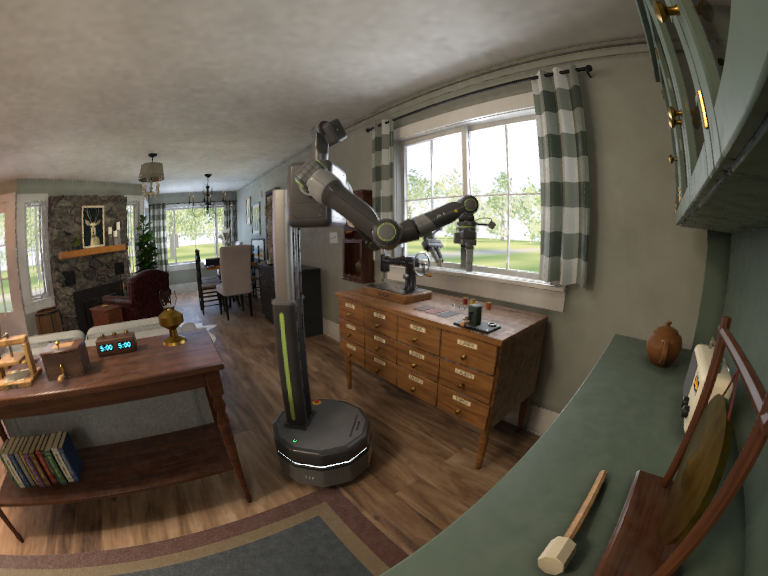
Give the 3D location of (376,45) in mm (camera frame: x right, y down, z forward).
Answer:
(-42, -1370, 1377)

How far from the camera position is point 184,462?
3.424 feet

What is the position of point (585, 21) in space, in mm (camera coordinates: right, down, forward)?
(965, -1276, 858)

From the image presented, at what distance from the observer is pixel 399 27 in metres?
1.194

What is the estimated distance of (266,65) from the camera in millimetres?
1488

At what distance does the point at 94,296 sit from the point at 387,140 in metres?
4.698

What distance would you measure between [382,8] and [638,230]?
1606mm

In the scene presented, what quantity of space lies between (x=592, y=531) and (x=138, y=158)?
4.643m

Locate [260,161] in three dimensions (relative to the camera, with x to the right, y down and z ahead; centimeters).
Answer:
(-182.2, -186.6, 406.2)

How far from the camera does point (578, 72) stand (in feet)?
3.797

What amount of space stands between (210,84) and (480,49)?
1765 mm

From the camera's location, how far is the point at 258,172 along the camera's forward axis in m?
4.831

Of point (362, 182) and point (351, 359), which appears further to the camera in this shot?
point (362, 182)

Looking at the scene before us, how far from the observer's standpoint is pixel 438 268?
218.4cm

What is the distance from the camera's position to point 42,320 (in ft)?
7.036

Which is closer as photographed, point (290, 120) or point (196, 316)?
point (290, 120)

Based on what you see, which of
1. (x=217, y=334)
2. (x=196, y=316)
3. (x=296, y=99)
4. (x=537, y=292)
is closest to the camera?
(x=537, y=292)

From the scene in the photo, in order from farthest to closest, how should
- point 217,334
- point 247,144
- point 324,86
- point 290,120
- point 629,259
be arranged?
point 217,334, point 247,144, point 290,120, point 324,86, point 629,259

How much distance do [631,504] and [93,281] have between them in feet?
18.422

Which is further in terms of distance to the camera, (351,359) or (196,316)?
(196,316)

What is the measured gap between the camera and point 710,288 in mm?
695

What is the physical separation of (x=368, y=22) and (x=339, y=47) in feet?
0.971

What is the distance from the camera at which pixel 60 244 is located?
2.579m
